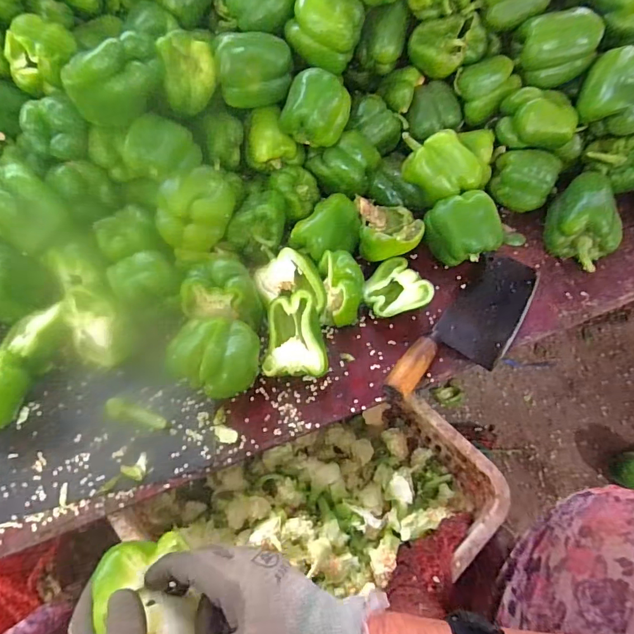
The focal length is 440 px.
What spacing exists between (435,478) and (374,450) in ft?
0.280

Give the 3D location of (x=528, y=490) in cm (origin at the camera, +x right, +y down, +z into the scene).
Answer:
(36.3, 29.8, 76.3)

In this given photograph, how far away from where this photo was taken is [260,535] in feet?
1.688

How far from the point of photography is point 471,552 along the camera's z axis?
1.504ft

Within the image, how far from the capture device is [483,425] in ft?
2.690

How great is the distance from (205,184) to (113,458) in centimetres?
35.0

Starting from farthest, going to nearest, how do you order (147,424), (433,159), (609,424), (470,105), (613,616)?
(609,424) > (470,105) > (433,159) > (147,424) > (613,616)

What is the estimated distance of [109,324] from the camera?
22.24 inches

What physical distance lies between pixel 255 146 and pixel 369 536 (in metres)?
0.546

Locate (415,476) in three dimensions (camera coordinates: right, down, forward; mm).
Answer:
(125, 204, 566)

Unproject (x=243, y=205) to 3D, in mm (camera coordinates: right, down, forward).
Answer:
(-100, -152, 604)

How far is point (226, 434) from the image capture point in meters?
0.521

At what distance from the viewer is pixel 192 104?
59.8 cm

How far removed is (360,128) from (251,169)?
0.565 ft

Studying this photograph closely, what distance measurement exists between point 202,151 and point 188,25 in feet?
0.648

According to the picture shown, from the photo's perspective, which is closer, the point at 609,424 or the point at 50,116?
the point at 50,116

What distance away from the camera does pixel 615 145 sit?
24.88 inches

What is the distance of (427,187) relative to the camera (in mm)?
600

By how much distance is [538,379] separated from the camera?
2.840 ft

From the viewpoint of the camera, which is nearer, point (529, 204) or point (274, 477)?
point (274, 477)

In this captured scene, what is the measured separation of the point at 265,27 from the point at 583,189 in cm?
49.1

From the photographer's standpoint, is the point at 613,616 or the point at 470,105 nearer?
the point at 613,616

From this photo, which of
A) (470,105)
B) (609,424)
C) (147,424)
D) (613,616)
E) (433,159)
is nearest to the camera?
(613,616)
